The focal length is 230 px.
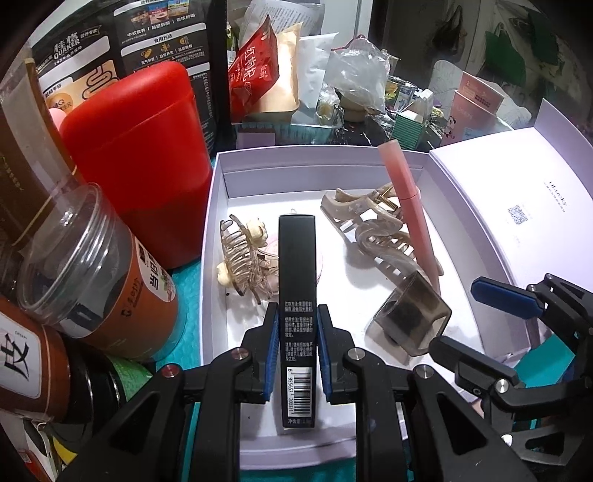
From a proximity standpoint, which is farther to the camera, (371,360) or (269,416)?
(269,416)

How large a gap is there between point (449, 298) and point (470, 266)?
37mm

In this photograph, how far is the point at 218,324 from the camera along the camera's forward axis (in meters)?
0.132

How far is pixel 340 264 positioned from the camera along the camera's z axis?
0.186 m

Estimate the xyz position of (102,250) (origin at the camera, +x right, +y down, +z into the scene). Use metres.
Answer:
(-0.088, 0.000, 0.076)

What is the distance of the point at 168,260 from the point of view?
6.45 inches

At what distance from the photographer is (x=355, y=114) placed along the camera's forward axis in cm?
34.9

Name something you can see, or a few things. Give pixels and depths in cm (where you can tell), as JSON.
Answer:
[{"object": "pink tube", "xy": [411, 208], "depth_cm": 13.8}, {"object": "box lid", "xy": [519, 200]}, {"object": "long black cosmetic box", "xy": [297, 297], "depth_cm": 10.6}, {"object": "smoky square case", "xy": [411, 315], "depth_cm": 12.9}, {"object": "red canister", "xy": [145, 156], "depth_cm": 10.0}, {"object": "open white box", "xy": [213, 208]}]

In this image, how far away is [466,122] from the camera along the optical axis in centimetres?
24.8

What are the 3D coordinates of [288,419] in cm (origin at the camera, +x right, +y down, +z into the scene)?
(-0.4, 8.9, 9.6)

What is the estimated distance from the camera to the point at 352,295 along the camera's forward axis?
171 mm

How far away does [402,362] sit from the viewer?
5.59 inches

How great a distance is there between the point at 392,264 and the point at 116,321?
0.194 m

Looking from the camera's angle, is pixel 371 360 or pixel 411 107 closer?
pixel 371 360

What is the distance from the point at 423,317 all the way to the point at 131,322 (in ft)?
0.588

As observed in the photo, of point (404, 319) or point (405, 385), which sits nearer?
point (405, 385)

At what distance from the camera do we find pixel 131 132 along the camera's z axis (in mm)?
85

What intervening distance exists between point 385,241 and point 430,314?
2.72 inches
